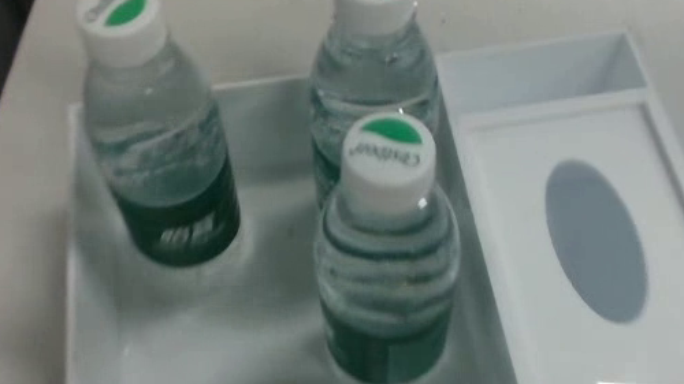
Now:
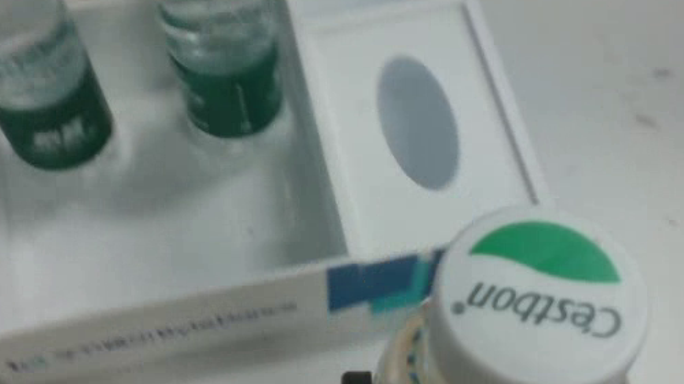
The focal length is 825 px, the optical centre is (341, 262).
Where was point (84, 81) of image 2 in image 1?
[220, 173]
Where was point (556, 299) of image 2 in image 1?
out of view
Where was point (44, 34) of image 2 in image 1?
[189, 128]
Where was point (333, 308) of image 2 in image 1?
out of view
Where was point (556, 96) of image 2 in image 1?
out of view
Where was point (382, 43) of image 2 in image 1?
[552, 145]
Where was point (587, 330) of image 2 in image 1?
out of view
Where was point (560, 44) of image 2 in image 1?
out of view
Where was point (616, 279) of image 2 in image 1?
out of view
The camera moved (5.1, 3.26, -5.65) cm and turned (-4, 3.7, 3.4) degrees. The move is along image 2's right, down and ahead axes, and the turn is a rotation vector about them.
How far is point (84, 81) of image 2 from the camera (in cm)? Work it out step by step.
In image 1: (220, 173)
Lens distortion: small
With the camera's turn undone = (220, 173) rotated by (4, -3.7, -3.4) degrees = (157, 122)
Disparity in x = 157 - 84 = 73 px
Pixels from centre = 157 - 341 = -184 px
Depth = (focal length · move right - pixels from centre · move ahead) / disparity = (825 · 5.1 - (-184) · (-5.65)) / 73 = (4207.5 - 1039.6) / 73 = 3167.9 / 73 = 43.4 cm
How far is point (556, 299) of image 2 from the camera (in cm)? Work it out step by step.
In image 1: out of view, so can't triangulate
Depth ≈ 13.0 cm
